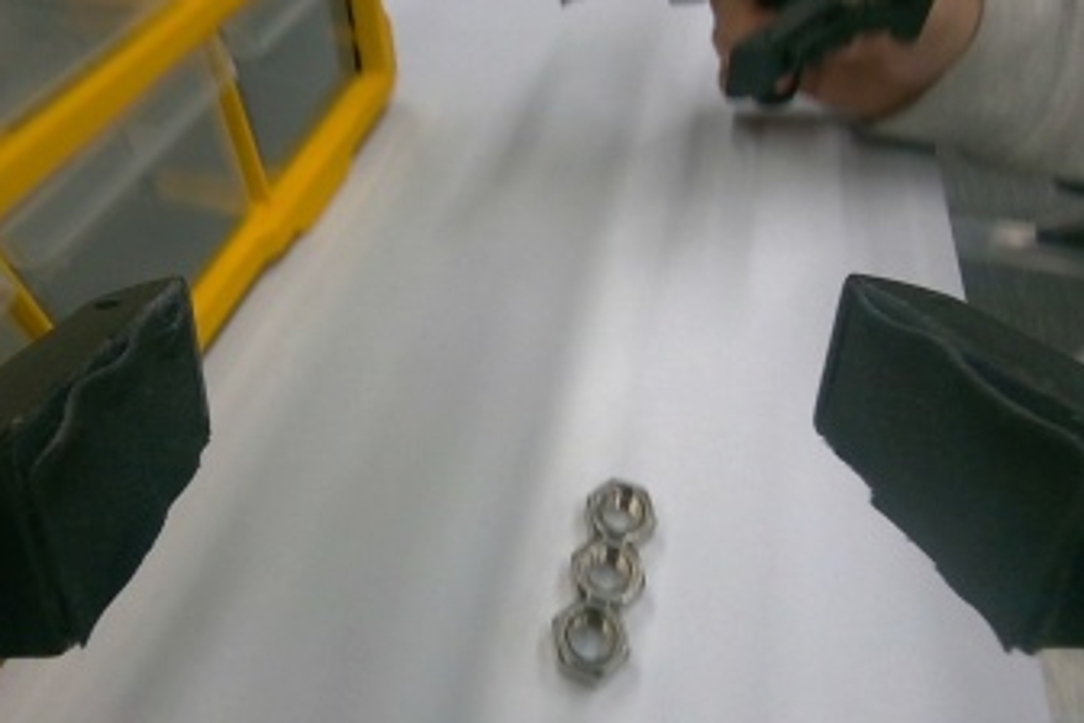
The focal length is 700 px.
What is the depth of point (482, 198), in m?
0.36
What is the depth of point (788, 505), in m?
0.24
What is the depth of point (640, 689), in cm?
20.7
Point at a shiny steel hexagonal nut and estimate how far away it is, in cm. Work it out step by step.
Position in the image: (604, 566)
Edge pixels: (572, 572), (643, 572)
Size in the image = 643 - 572 = 71 px
Real size: about 2.2 cm
Distance from the camera = focal length * real size / size in the image = 700 * 2.2 / 71 = 21.7 cm
